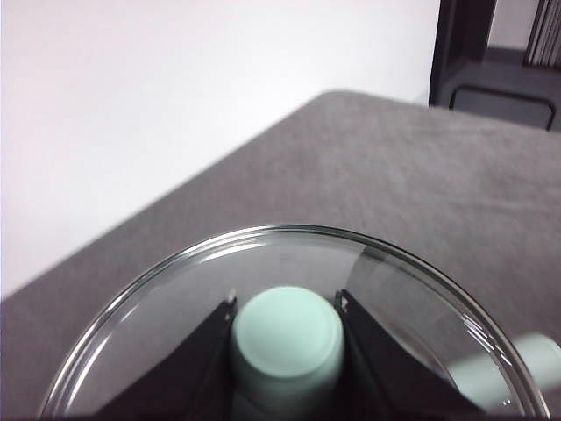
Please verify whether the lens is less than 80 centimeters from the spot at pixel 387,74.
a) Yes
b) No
b) No
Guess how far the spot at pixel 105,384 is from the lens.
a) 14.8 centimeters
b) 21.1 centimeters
a) 14.8 centimeters
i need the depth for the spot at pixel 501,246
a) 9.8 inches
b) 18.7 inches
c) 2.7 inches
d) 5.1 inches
b) 18.7 inches
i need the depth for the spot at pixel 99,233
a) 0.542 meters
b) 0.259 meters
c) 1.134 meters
a) 0.542 meters
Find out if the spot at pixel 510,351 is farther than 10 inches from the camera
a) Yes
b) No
b) No
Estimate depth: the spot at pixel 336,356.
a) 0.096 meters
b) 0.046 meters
a) 0.096 meters
